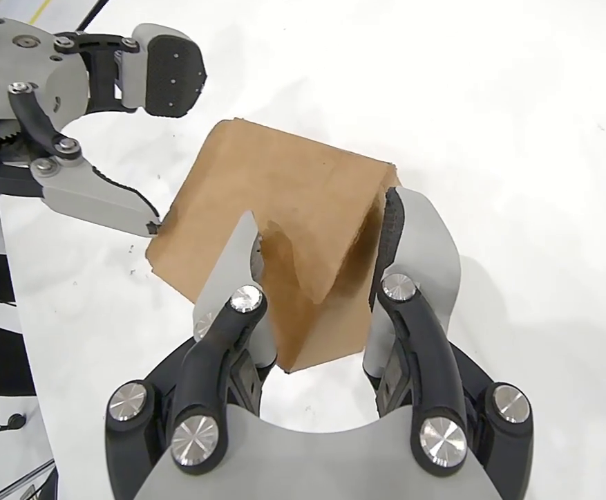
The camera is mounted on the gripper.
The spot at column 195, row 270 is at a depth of 14.8 cm.
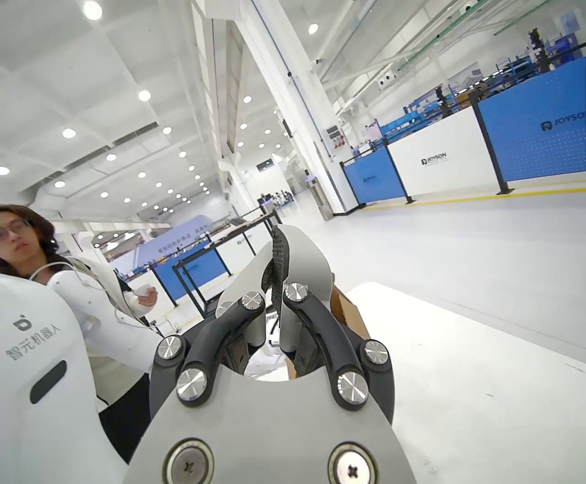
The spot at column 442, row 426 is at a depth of 34.9 cm.
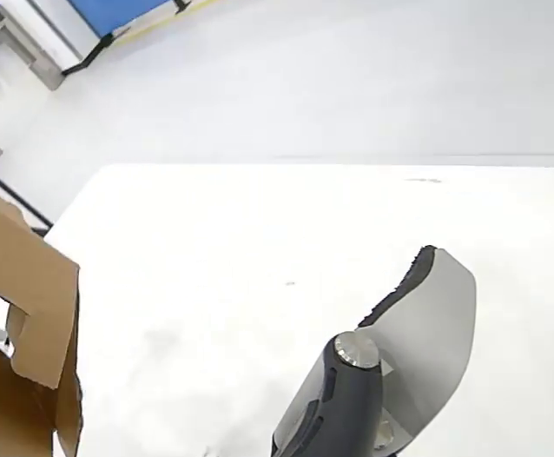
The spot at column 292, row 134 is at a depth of 171.2 cm.
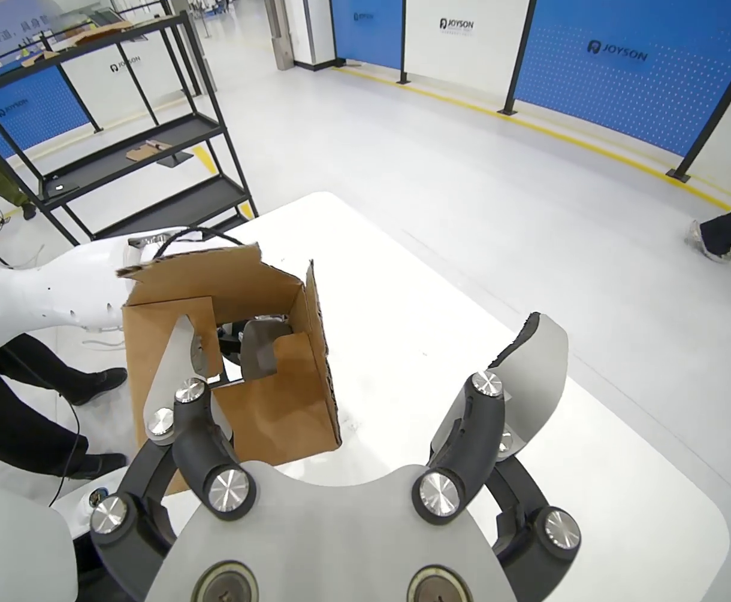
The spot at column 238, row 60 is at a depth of 380.7 cm.
